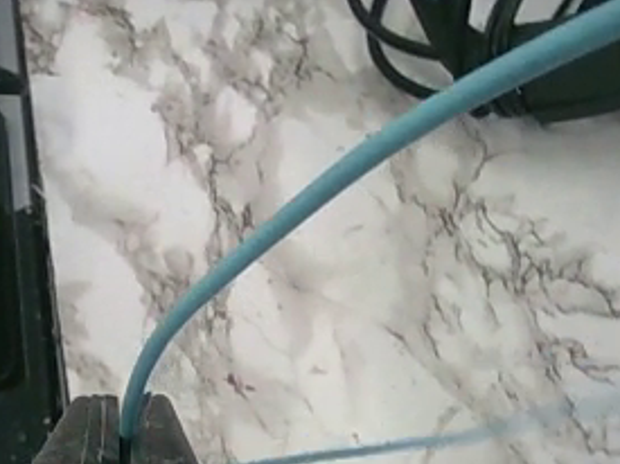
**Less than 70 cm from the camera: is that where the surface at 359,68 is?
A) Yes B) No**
A)

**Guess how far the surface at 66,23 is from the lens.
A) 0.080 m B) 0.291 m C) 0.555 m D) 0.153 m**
C)

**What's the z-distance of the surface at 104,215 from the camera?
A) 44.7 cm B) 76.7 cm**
A)

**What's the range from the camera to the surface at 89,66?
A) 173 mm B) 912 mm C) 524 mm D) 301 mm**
C)

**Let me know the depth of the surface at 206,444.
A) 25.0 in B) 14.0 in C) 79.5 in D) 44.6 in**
B)

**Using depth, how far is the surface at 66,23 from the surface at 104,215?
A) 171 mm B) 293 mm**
A)

